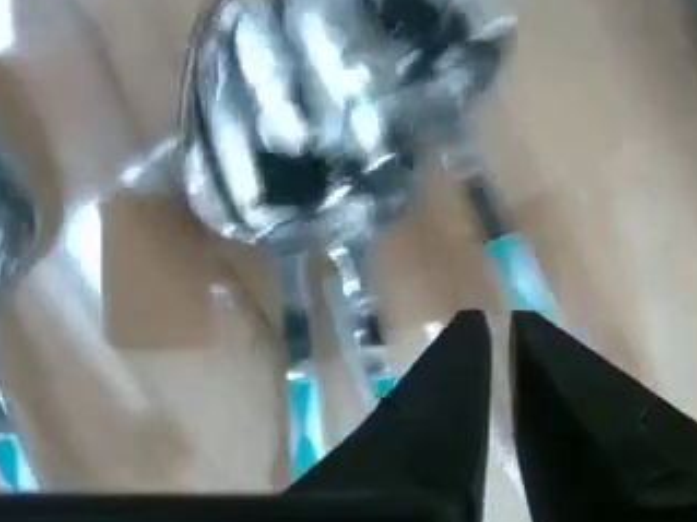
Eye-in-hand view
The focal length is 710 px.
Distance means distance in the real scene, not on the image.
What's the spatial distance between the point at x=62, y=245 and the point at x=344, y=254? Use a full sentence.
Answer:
Between the point at x=62, y=245 and the point at x=344, y=254, the distance is 2.5 inches.
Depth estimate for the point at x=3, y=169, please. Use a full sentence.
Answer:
The depth of the point at x=3, y=169 is 6.5 inches.
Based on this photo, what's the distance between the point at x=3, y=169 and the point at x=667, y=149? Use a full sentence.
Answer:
The real-world distance between the point at x=3, y=169 and the point at x=667, y=149 is approximately 6.0 inches.
